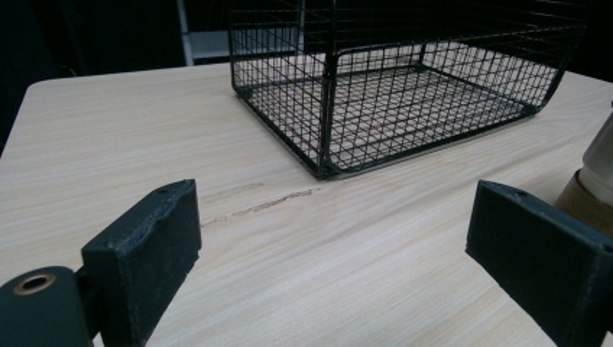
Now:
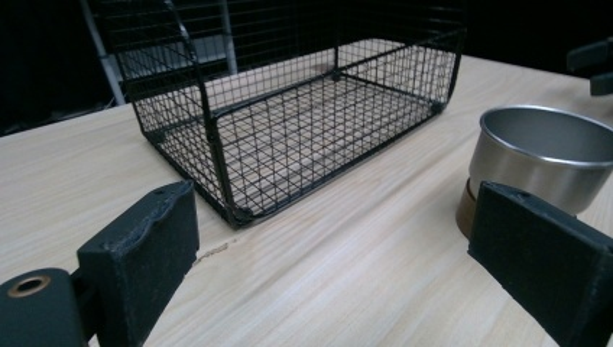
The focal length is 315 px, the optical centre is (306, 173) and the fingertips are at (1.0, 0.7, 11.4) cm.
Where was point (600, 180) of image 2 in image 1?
out of view
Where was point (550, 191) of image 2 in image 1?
out of view
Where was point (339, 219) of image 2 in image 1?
[424, 189]
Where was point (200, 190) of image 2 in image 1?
[287, 141]
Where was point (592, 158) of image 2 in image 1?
out of view
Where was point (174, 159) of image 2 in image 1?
[261, 112]
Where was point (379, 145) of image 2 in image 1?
[467, 132]
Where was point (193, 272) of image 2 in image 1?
[277, 208]
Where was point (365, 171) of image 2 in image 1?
[450, 153]
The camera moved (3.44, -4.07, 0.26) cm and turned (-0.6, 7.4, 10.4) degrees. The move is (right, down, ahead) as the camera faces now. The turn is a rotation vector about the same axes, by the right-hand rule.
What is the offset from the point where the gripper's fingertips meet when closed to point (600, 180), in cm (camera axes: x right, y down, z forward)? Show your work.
Same point in image 1: out of view, so can't triangulate
Depth by eye ≈ 16.8 cm
Right of the camera ≈ 15.9 cm
Down from the camera ≈ 0.3 cm
From the fingertips = (right, down, depth) − fingertips = (15.9, 0.3, 16.8) − (1.0, 0.7, 11.4) = (14.9, -0.4, 5.4) cm
Is that point where the fingertips would close? no
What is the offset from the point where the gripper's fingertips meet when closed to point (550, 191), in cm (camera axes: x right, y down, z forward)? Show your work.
Same point in image 1: out of view, so can't triangulate
Depth by eye ≈ 17.5 cm
Right of the camera = (x − centre x) × depth ÷ focal length = (550 − 306) × 17.5 ÷ 315 = 13.6 cm
Down from the camera = (y − centre y) × depth ÷ focal length = (191 − 173) × 17.5 ÷ 315 = 1.0 cm
From the fingertips = (right, down, depth) − fingertips = (13.6, 1.0, 17.5) − (1.0, 0.7, 11.4) = (12.6, 0.3, 6.1) cm
Is that point where the fingertips would close? no
